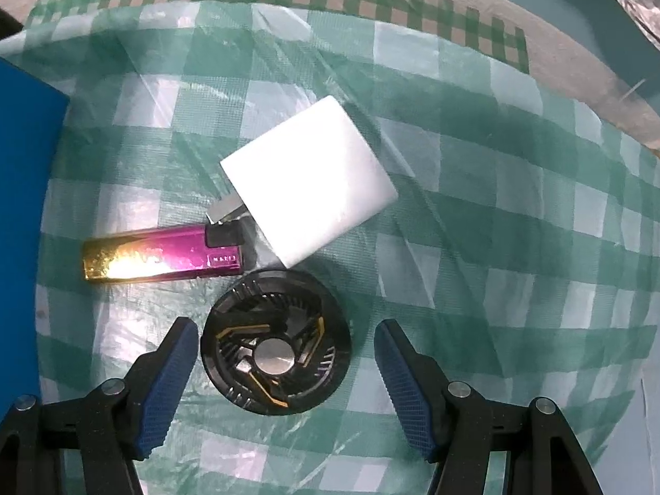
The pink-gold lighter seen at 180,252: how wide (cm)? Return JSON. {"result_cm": 2.2}
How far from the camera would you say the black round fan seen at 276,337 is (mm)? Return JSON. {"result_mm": 112}
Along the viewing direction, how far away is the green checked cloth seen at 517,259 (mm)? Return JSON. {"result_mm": 134}
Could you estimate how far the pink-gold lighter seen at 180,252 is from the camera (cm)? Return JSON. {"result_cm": 12.9}
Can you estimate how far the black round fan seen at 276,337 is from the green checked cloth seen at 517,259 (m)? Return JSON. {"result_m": 0.127}
